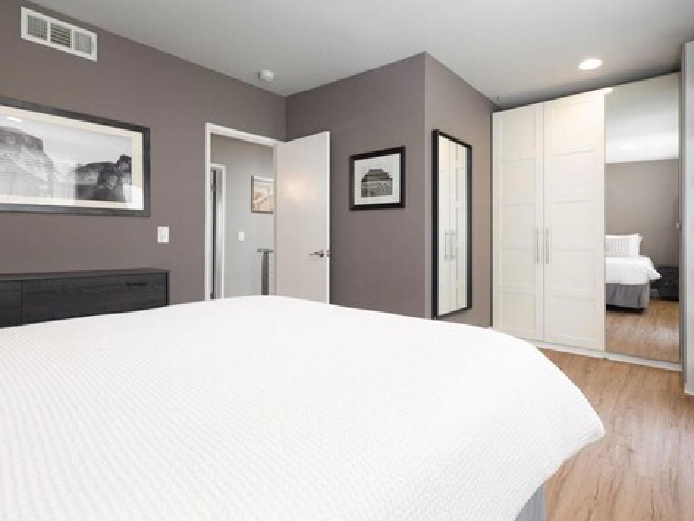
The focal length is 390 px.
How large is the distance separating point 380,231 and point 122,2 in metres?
2.31

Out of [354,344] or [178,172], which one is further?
[178,172]

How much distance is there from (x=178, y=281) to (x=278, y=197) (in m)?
1.28

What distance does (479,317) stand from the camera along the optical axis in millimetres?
3836

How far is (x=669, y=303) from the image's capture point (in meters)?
3.03

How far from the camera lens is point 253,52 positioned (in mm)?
2976

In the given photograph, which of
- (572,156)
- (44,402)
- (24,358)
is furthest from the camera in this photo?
(572,156)

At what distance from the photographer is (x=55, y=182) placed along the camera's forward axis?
2.53m

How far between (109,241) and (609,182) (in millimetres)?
4012

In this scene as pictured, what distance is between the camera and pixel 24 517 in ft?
1.41

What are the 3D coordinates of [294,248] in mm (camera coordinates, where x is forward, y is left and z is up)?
(3801, 505, 122)

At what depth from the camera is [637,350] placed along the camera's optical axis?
324 centimetres

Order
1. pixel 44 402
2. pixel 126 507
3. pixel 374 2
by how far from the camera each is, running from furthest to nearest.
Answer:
1. pixel 374 2
2. pixel 44 402
3. pixel 126 507

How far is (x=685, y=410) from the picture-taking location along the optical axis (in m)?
2.38

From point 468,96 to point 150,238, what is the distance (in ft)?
9.87

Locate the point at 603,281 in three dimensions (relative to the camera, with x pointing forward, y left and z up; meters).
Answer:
(3.32, -2.26, -0.18)

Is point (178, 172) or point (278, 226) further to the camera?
point (278, 226)

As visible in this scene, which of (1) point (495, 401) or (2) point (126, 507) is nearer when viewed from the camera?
(2) point (126, 507)

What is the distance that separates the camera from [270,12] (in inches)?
96.9

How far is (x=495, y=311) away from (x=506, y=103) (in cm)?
221

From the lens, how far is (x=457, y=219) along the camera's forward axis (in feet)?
11.2

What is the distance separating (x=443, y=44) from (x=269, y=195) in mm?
3350

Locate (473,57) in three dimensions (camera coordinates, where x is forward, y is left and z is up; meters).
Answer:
(3.01, -1.02, 1.63)
